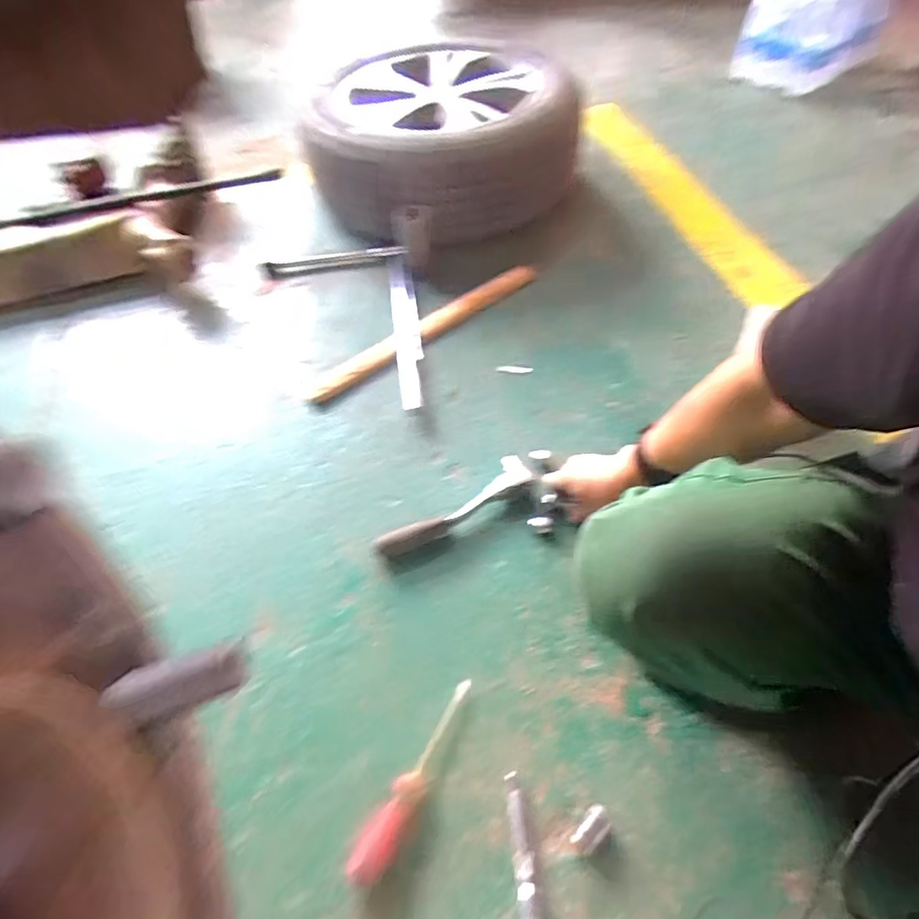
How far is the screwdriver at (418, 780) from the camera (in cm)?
59.1
